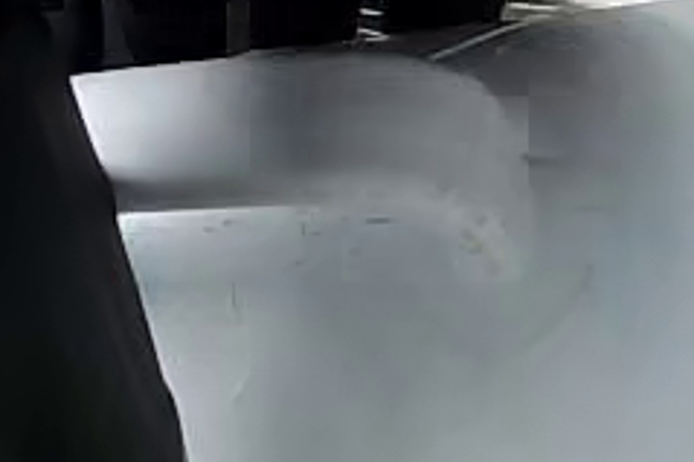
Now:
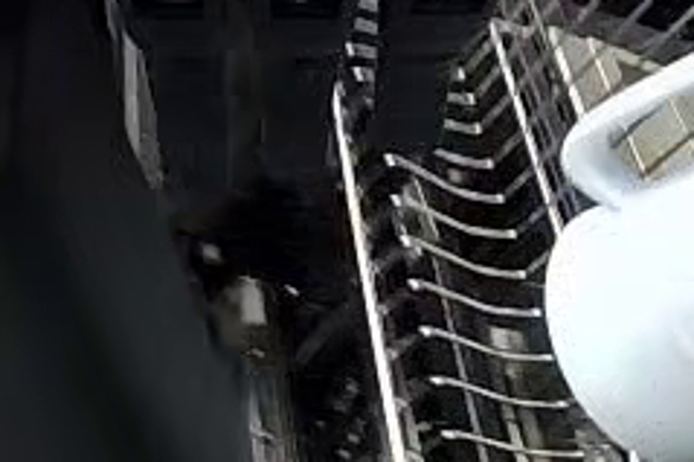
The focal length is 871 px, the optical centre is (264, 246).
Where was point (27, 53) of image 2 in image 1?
on the gripper
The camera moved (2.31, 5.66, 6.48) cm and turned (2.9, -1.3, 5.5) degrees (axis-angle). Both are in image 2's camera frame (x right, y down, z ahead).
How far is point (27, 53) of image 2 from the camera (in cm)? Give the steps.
Match in image 1: it moves with the camera, so can't triangulate
Estimated depth ≈ 5.3 cm
